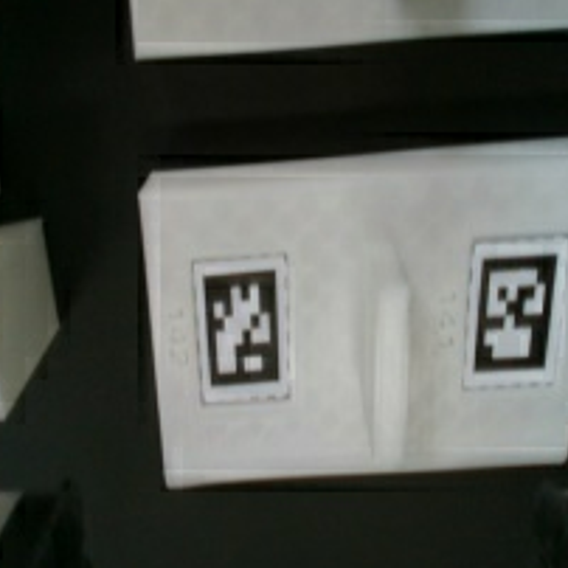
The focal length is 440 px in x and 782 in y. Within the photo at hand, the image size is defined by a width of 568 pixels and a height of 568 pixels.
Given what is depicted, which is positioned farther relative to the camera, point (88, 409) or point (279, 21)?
point (88, 409)

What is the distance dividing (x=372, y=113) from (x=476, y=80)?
0.028 m

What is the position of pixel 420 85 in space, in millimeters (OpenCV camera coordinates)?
(37, -31, 123)

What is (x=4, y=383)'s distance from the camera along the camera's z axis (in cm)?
10.9

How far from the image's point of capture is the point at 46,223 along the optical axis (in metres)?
0.130

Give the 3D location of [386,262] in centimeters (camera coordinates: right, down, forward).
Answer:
(2.5, -0.3, 11.0)

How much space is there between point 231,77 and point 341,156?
33mm

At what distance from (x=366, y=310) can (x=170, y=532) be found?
0.279ft

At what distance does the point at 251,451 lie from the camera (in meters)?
0.132

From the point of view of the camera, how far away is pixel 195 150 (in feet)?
0.413

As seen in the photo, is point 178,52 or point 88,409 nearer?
point 178,52

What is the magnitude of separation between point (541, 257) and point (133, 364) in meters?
0.119

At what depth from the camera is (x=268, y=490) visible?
0.151 m

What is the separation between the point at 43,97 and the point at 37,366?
1.91 inches

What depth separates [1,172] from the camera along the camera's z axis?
0.126 meters

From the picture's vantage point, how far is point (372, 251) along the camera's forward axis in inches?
4.57

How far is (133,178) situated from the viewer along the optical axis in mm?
127

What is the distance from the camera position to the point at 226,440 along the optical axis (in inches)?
5.18

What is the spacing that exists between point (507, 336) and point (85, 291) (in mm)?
123

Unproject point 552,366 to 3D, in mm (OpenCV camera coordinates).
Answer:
(76, 13, 128)

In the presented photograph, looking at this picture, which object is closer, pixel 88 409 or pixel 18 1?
pixel 18 1
